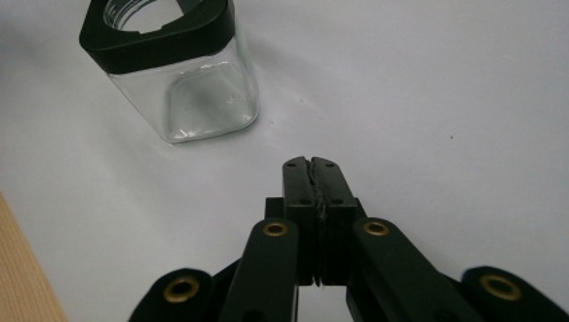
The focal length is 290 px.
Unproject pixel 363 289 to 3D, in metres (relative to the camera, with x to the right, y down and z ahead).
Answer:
(0.018, 0.029, 0.065)

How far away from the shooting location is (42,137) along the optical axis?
21.6 centimetres

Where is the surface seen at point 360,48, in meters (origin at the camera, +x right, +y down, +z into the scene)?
(0.059, -0.087, 0.227)

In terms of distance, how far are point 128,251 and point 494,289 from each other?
17.2 cm

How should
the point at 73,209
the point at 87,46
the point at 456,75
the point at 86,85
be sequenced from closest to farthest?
the point at 87,46
the point at 73,209
the point at 456,75
the point at 86,85

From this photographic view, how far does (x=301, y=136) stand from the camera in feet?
0.628

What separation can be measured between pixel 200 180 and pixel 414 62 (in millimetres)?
173

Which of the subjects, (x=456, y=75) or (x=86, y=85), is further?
(x=86, y=85)

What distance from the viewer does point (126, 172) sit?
192 millimetres

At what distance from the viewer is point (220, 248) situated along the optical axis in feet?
0.525

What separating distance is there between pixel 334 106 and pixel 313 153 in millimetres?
40

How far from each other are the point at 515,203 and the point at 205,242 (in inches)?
6.70

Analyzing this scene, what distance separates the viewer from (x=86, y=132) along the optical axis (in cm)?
21.4

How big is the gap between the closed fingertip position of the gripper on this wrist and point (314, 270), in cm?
4.2

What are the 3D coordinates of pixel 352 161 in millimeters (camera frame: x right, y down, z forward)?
(42, 1, 178)

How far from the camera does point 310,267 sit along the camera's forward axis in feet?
0.248

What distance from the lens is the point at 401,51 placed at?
0.221 meters

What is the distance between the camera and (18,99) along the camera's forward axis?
24.0 centimetres

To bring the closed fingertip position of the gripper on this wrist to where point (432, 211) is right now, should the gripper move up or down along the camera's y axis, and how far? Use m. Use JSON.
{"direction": "down", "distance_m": 0.021}

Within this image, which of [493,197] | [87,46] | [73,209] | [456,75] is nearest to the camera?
[87,46]

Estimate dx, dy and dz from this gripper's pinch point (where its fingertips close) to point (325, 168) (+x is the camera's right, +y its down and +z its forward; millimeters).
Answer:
(5, -4, -16)

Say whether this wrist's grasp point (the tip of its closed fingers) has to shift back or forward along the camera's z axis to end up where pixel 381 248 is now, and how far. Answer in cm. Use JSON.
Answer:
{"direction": "back", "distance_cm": 5.1}

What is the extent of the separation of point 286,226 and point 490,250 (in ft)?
0.430

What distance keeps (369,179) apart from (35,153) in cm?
23.3

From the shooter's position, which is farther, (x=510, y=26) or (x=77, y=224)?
(x=510, y=26)

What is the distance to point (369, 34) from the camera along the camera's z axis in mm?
234

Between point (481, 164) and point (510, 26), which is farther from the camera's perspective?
point (510, 26)
